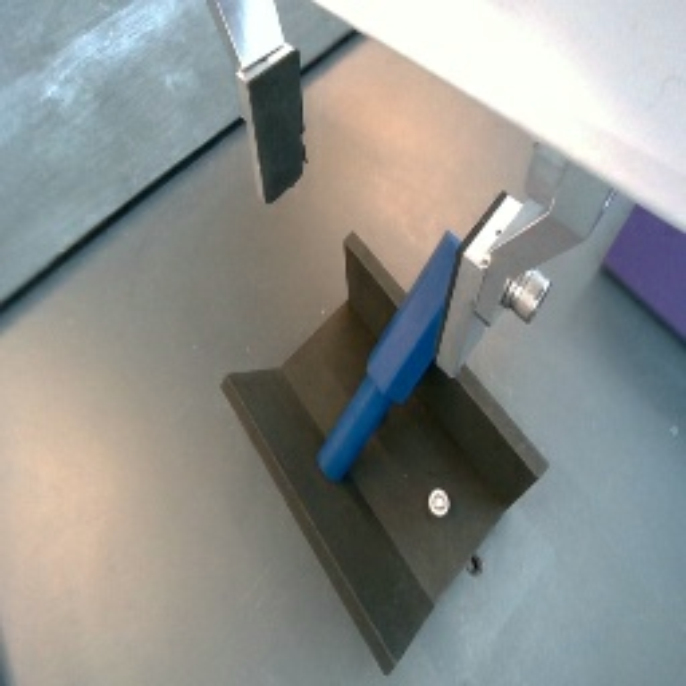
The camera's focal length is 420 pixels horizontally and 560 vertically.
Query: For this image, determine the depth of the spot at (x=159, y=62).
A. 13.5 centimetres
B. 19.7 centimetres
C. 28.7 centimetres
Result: C
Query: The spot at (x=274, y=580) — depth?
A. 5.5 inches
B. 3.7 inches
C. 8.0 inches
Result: C
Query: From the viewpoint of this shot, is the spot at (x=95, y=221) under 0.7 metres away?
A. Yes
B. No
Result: A
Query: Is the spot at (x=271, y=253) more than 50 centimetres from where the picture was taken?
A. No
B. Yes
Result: A
